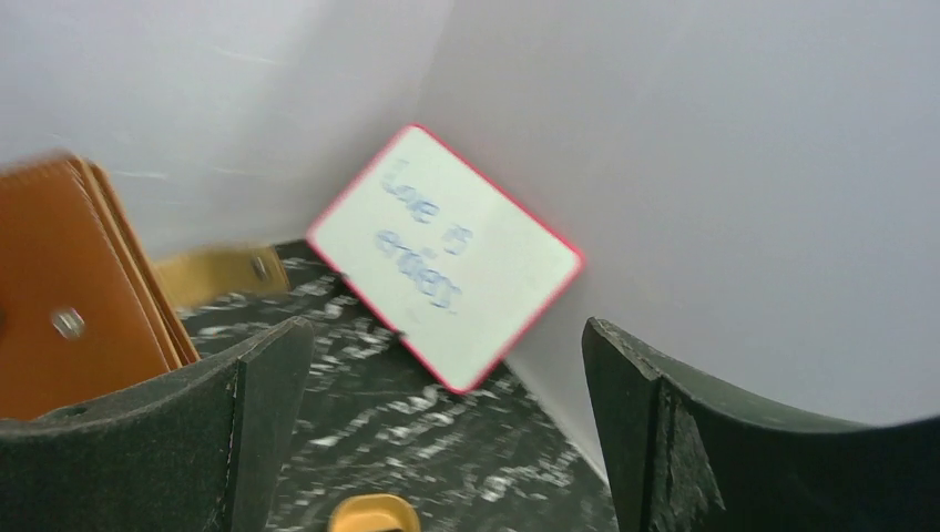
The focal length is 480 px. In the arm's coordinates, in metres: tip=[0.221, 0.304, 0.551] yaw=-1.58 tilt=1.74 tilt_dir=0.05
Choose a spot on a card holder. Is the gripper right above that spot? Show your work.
Card holder: at (67, 321)
Where the gripper would land: below the image
Gap right in the image ≈ -0.116 m
Gap up in the image ≈ 0.008 m
Image right, in the arm's axes = (cos(yaw), sin(yaw)) = (cos(-1.58), sin(-1.58)) = (-0.009, -1.000)
Image up, in the arm's axes = (-sin(yaw), cos(yaw)) = (1.000, -0.009)
Move = gap right × image right + gap up × image up = -0.116 × (-0.009, -1.000) + 0.008 × (1.000, -0.009) = (0.009, 0.116) m
New position = tip + move = (0.221, 0.304) + (0.009, 0.116) = (0.230, 0.420) m
Distance to move = √(0.009² + 0.116²) = 0.116 m
Lined up (within 0.02 m)? 0.116 ≥ 0.02, so no
